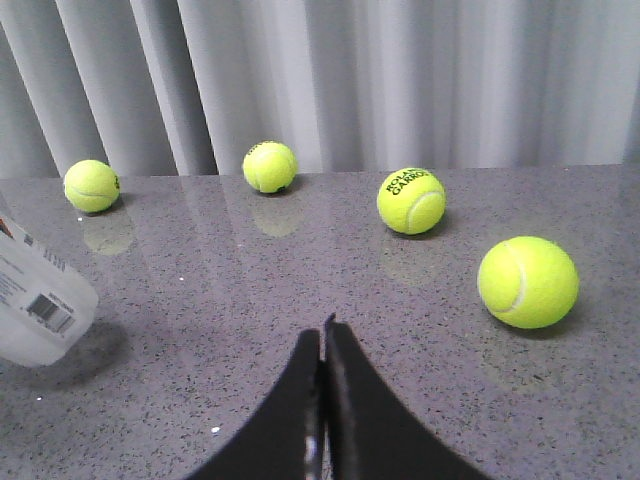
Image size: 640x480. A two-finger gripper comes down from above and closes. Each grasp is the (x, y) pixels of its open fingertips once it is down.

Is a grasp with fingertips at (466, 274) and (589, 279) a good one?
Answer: Yes

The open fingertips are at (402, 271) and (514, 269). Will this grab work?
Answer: No

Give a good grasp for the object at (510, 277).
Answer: [[467, 286], [590, 282]]

